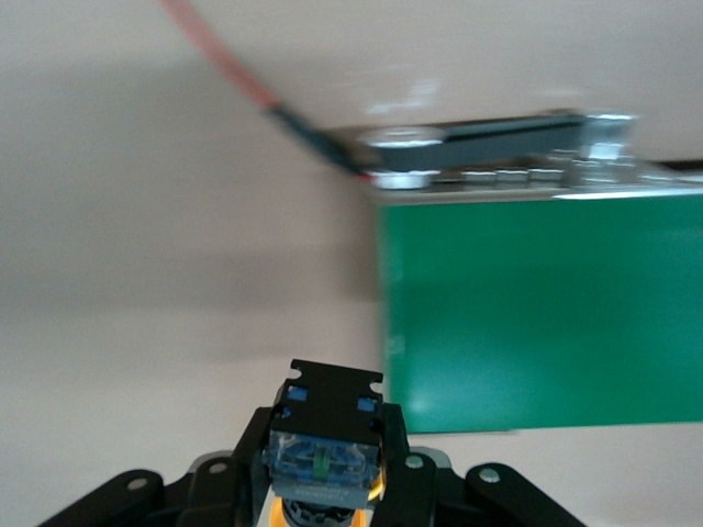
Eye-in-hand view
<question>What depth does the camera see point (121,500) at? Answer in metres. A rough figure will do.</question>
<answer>I'd say 0.10 metres.</answer>
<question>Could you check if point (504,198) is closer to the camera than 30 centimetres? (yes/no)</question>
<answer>yes</answer>
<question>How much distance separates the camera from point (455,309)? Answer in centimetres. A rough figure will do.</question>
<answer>About 21 centimetres.</answer>
